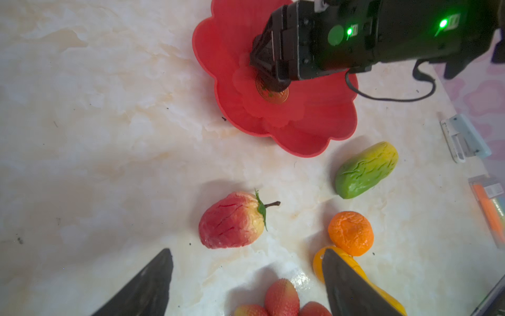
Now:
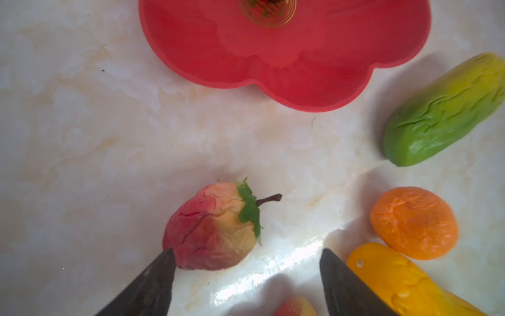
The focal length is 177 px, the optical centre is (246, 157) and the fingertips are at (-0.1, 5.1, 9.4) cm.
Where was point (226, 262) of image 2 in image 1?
[248, 237]
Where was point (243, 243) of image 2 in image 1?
[258, 227]
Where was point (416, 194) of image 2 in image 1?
[352, 214]
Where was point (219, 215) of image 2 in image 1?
[247, 207]
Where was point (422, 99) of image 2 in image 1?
[355, 160]
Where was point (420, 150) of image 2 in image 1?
[354, 189]
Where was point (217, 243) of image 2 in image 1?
[245, 224]
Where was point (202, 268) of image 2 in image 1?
[231, 243]
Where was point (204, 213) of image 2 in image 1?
[239, 204]
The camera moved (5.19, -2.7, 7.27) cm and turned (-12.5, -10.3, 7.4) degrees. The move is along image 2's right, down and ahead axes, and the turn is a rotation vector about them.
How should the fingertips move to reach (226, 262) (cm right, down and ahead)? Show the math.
Same point in image 1: (248, 237)
Lens distortion: small
Without the rotation = (248, 237) rotated by (12.5, 10.3, -7.4) degrees = (286, 192)
Disparity in y = 192 - 262 = -70 px
Pixels from centre = 192 - 157 = 35 px
Depth = (focal length × move down - pixels from centre × move ahead) / disparity = (177 × (-2.7) - 35 × 7.27) / (-70) = (-477.9 - 254.45) / (-70) = -732.35 / (-70) = 10.5 cm
Right of the camera ≈ -1.2 cm
Down from the camera ≈ 5.8 cm
From the fingertips = (right, down, depth) - fingertips = (-1.2, 5.8, 10.5) - (-0.1, 5.1, 9.4) = (-1.1, 0.7, 1.1) cm
Between the fingers? maybe
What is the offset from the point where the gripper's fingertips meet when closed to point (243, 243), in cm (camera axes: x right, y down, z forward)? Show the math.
Same point in image 1: (258, 227)
Lens distortion: small
Without the rotation = (258, 227) rotated by (12.5, 10.3, -7.4) degrees = (295, 183)
Disparity in y = 183 - 243 = -60 px
Pixels from centre = 183 - 157 = 26 px
Depth = (focal length × move down - pixels from centre × move ahead) / disparity = (177 × (-2.7) - 26 × 7.27) / (-60) = (-477.9 - 189.02) / (-60) = -666.92 / (-60) = 11.1 cm
Right of the camera ≈ -0.2 cm
Down from the camera ≈ 5.0 cm
From the fingertips = (right, down, depth) - fingertips = (-0.2, 5.0, 11.1) - (-0.1, 5.1, 9.4) = (-0.1, -0.1, 1.7) cm
Between the fingers? no
